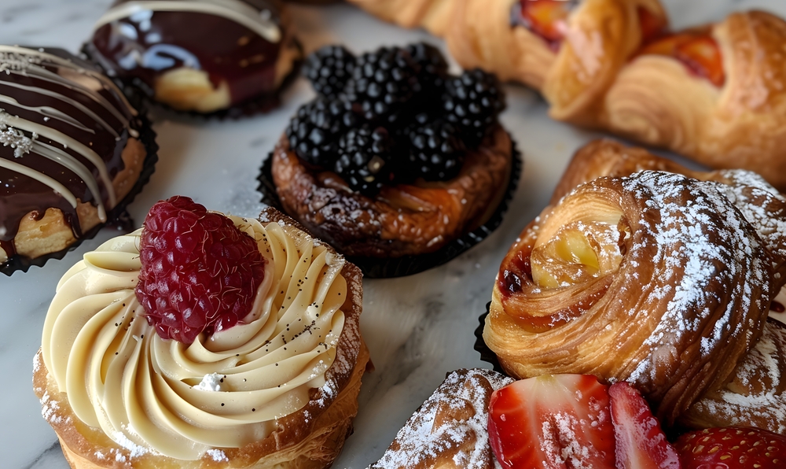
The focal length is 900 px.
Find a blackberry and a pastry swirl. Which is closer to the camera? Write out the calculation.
Blackberry: pixel (473, 104), depth ≈ 24.3 cm
Pastry swirl: pixel (211, 367), depth ≈ 19.2 cm
Depths: 19.2 < 24.3
Closer to the camera: pastry swirl
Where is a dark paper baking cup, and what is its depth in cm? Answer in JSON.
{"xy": [422, 259], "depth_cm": 24.6}
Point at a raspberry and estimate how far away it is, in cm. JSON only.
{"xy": [195, 270], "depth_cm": 18.8}
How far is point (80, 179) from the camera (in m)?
0.231
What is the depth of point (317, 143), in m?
0.236
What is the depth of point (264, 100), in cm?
29.1
